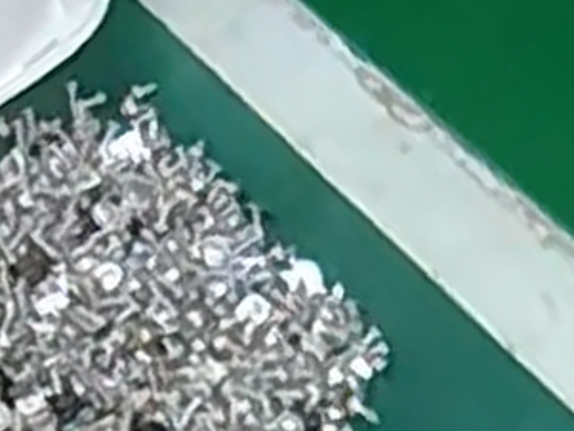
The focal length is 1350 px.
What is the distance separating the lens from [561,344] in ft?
1.214

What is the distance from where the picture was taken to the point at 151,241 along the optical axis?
1.208ft

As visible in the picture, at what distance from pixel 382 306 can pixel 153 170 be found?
0.244 feet

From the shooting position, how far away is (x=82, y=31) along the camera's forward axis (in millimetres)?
409

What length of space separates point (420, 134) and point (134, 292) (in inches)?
3.94

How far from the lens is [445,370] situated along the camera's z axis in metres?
0.363

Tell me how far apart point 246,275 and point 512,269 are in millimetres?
72

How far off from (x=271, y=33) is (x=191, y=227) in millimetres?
77

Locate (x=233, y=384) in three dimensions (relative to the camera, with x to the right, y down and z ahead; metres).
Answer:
(-0.014, 0.043, 0.347)

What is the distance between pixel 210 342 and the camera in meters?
0.353

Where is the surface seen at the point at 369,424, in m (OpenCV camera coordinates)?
(0.020, 0.052, 0.350)

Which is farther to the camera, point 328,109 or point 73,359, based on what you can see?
point 328,109

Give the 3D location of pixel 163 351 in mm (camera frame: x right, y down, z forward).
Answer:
(-32, 35, 350)

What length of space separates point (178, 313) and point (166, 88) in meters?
0.079

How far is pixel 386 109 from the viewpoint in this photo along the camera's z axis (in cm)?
40.5

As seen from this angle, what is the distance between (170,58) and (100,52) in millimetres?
22

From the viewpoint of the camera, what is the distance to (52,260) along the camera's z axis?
0.360 meters

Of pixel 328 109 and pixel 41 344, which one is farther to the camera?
pixel 328 109

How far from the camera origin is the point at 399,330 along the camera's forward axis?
0.366m

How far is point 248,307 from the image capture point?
361mm
